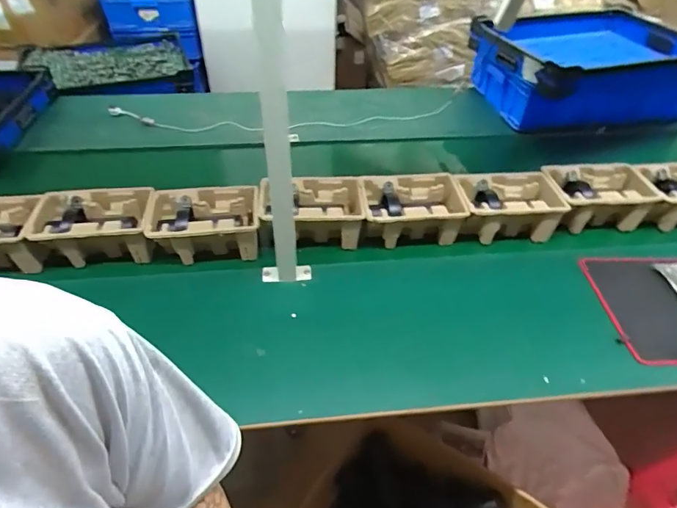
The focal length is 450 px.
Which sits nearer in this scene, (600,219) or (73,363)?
(73,363)

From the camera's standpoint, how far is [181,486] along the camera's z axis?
0.371 m

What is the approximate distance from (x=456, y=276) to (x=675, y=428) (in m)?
1.103

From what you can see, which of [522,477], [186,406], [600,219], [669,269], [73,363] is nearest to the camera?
[73,363]

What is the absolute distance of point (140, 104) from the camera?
1282 mm

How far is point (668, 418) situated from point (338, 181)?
138.6 cm

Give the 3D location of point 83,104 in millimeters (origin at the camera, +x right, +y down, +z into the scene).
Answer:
(-719, -422, 1253)

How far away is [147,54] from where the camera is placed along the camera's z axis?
59.03 inches

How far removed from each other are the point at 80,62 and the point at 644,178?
164.1 cm

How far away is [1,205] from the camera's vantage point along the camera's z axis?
0.864 meters

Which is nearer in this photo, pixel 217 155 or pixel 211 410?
pixel 211 410

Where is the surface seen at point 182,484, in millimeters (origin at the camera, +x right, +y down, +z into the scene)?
(-129, 191, 369)

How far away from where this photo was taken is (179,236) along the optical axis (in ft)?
2.824

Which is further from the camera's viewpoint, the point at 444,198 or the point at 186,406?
the point at 444,198

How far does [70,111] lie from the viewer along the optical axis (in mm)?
1230

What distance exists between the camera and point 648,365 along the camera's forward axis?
0.815m

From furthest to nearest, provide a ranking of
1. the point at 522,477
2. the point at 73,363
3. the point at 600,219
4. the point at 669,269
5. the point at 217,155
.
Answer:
1. the point at 522,477
2. the point at 217,155
3. the point at 600,219
4. the point at 669,269
5. the point at 73,363

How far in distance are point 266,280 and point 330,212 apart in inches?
7.60

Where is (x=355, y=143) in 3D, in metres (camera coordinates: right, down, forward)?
(0.049, -0.327, 1.316)

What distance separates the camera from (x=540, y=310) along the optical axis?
929 mm

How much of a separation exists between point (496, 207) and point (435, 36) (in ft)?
3.978

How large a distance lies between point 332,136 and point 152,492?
1.165m

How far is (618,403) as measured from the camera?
5.153ft
